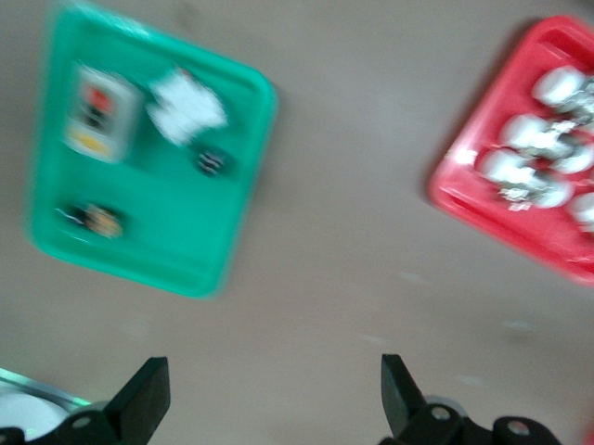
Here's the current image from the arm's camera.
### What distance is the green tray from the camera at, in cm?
In camera coordinates, the green tray has a depth of 52.0 centimetres.

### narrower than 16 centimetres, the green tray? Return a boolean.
false

